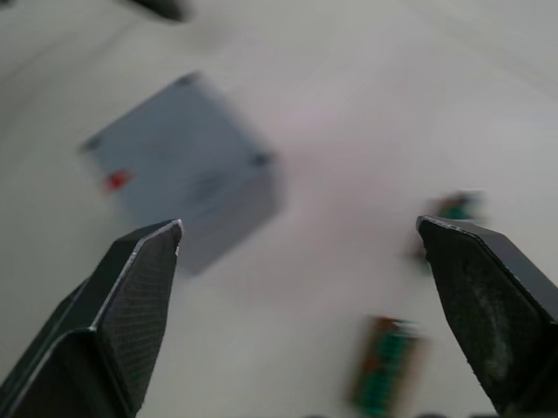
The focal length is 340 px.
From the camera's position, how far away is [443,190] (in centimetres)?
20.5

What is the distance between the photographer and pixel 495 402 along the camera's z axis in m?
0.066

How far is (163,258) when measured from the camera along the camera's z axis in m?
0.085

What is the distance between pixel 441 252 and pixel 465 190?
13.8 cm

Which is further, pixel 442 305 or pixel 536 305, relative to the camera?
pixel 442 305

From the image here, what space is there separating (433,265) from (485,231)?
0.020 meters

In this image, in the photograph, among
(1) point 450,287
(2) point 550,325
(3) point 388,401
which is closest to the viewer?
(2) point 550,325

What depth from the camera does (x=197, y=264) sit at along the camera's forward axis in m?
0.195

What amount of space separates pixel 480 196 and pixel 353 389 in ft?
0.431

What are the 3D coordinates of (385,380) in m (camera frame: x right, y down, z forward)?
(0.052, 0.084, 0.164)

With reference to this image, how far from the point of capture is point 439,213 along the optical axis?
0.198m

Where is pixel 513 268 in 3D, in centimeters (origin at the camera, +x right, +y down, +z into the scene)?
(4.4, 1.1, 6.3)

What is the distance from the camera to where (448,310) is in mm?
84

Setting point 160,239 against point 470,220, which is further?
point 470,220

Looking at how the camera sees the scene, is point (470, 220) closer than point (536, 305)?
No

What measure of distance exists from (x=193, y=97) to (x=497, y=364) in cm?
17.8

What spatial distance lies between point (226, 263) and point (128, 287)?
0.466 ft

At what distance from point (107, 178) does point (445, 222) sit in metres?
0.157

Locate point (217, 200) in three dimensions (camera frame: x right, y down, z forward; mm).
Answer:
(-29, -4, 163)

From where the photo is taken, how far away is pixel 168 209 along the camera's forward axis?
0.163 m

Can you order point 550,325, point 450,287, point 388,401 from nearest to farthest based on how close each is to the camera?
point 550,325, point 450,287, point 388,401

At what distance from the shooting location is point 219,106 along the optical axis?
184 millimetres

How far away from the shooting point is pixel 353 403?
0.165 m
